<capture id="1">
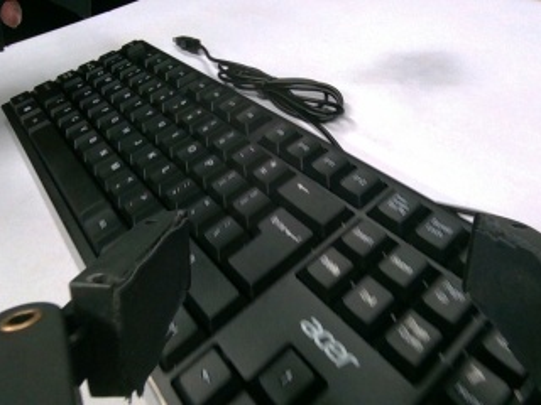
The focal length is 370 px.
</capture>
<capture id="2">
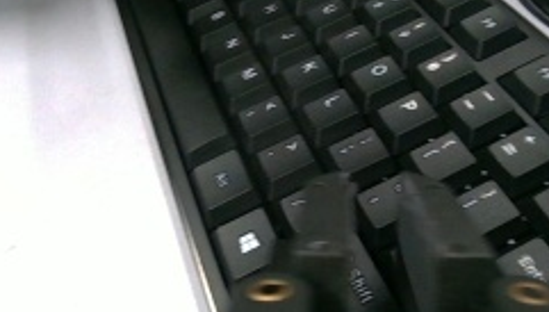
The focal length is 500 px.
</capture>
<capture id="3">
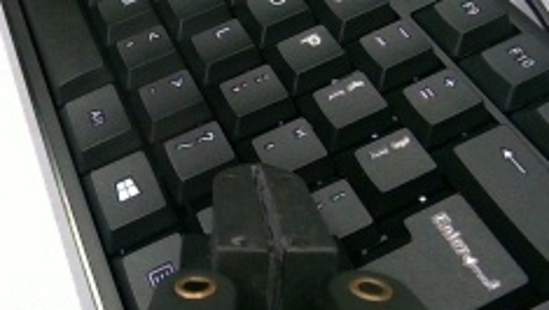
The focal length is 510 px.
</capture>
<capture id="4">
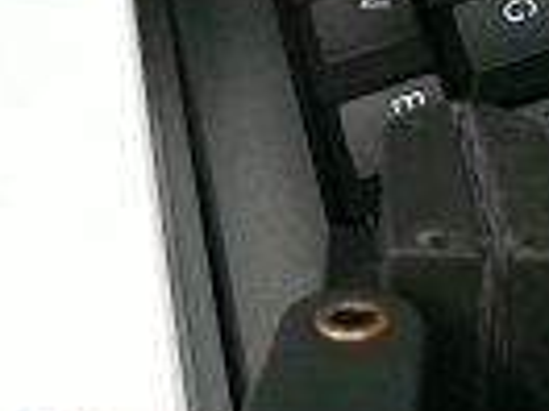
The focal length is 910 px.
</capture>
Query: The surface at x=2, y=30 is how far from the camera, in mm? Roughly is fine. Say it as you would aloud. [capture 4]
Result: One hundred seventy-two millimetres
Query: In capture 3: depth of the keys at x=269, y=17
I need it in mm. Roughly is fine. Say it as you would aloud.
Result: One hundred forty-one millimetres
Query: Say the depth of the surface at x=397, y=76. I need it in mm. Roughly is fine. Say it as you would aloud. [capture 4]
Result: One hundred twenty-four millimetres
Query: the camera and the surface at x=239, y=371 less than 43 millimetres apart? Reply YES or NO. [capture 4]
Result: NO
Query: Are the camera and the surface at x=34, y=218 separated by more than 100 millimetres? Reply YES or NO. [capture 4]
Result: YES
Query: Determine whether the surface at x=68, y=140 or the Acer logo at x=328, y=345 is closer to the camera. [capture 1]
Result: The Acer logo at x=328, y=345
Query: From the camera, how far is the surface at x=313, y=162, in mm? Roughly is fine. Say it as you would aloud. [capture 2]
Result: One hundred forty-three millimetres
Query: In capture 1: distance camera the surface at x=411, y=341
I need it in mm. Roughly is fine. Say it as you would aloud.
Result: One hundred thirteen millimetres
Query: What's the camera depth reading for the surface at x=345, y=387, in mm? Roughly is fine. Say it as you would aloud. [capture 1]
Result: One hundred twelve millimetres
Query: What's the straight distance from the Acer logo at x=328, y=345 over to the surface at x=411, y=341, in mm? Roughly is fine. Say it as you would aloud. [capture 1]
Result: Twenty-seven millimetres
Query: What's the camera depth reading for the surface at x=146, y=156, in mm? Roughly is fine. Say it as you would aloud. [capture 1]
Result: Two hundred nine millimetres
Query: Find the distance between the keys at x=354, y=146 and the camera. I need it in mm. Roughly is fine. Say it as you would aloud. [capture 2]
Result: One hundred forty-one millimetres
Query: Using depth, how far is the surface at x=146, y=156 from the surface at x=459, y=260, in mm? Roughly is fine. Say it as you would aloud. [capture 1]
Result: One hundred sixty-six millimetres
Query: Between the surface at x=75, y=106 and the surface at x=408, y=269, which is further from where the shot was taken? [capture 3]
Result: The surface at x=75, y=106
